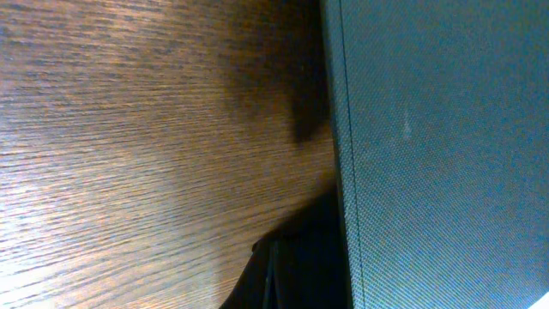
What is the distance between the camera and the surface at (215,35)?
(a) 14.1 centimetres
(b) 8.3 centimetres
(b) 8.3 centimetres

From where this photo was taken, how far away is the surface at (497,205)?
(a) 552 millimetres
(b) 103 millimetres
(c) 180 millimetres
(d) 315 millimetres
(b) 103 millimetres

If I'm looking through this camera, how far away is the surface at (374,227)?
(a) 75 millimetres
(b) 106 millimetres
(a) 75 millimetres

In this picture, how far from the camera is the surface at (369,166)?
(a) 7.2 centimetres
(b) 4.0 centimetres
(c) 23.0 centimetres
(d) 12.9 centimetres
(a) 7.2 centimetres

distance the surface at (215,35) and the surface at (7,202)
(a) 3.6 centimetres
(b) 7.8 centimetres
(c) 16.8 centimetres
(b) 7.8 centimetres

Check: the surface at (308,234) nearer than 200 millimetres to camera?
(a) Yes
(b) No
(a) Yes

